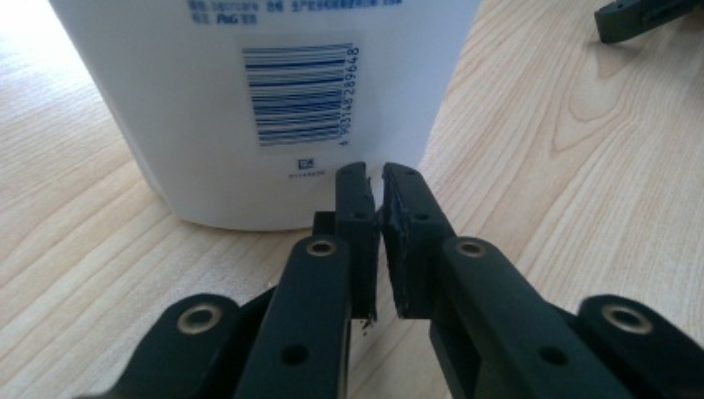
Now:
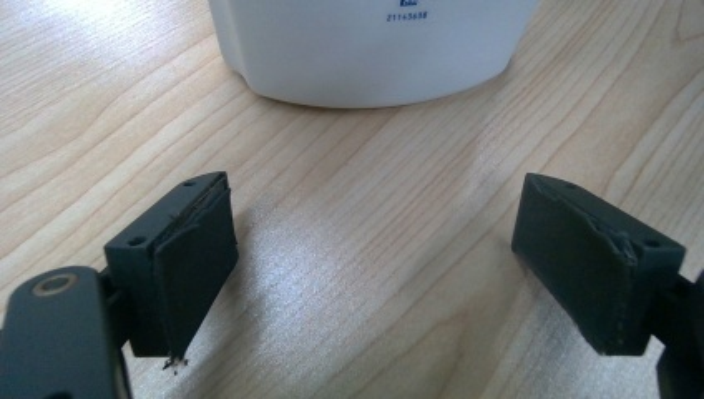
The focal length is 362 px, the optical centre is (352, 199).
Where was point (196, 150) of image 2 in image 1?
[120, 278]
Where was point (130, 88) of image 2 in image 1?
[54, 213]
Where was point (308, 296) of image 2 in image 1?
out of view
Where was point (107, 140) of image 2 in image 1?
[25, 272]
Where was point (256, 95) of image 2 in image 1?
[180, 219]
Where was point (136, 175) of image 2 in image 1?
[55, 309]
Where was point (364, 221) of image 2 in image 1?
hidden
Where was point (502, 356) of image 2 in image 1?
out of view
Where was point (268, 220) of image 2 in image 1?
hidden
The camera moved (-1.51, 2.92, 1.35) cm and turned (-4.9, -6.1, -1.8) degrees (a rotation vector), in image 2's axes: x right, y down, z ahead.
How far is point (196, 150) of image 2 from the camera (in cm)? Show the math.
In image 1: (120, 278)
Lens distortion: small
With the camera's turn undone = (120, 278) rotated by (4.9, 6.1, 1.8) degrees = (172, 236)
Disparity in y = 236 − 150 = 86 px
Pixels from centre = 236 − 199 = 37 px
Depth = (focal length × move down − pixels from centre × move ahead) ÷ disparity = (362 × 2.92 − 37 × 1.35) ÷ 86 = (1057.04 − 49.95) ÷ 86 = 1007.09 ÷ 86 = 11.7 cm
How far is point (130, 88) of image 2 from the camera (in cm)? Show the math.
In image 1: (54, 213)
Lens distortion: small
With the camera's turn undone = (54, 213) rotated by (4.9, 6.1, 1.8) degrees = (114, 174)
Disparity in y = 174 − 88 = 86 px
Pixels from centre = 174 − 199 = -25 px
Depth = (focal length × move down − pixels from centre × move ahead) ÷ disparity = (362 × 2.92 − (-25) × 1.35) ÷ 86 = (1057.04 − (-33.75)) ÷ 86 = 1090.79 ÷ 86 = 12.7 cm
